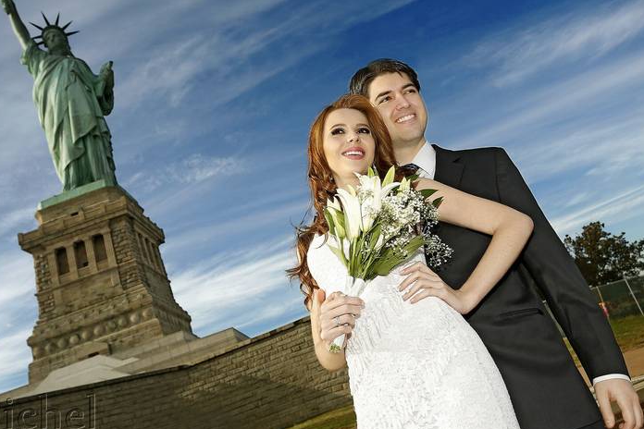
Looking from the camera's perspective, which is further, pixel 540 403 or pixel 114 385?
pixel 114 385

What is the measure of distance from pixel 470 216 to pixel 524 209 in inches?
9.8

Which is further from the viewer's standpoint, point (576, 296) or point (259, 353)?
point (259, 353)

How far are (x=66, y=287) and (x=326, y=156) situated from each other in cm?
2875

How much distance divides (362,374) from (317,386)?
731 inches

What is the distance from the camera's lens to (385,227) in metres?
2.28

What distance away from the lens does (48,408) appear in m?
16.8

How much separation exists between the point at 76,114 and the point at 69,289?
386 inches

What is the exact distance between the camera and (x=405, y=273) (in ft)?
7.69

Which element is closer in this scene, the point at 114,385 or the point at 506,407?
the point at 506,407

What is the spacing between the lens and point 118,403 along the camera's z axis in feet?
59.5

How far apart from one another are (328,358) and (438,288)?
54 centimetres

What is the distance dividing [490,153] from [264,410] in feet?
63.0

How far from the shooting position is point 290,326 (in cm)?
2091

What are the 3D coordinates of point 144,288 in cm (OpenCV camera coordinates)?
(-839, 348, 2739)

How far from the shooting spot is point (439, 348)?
2103 mm

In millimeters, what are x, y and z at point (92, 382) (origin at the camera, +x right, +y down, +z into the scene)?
(-7494, 5491, 18964)

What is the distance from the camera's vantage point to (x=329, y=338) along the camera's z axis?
7.15 ft

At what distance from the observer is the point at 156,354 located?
77.5 feet

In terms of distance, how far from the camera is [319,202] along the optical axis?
2.75 metres

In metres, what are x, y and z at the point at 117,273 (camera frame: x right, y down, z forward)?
(-9.89, 2.83, 27.89)
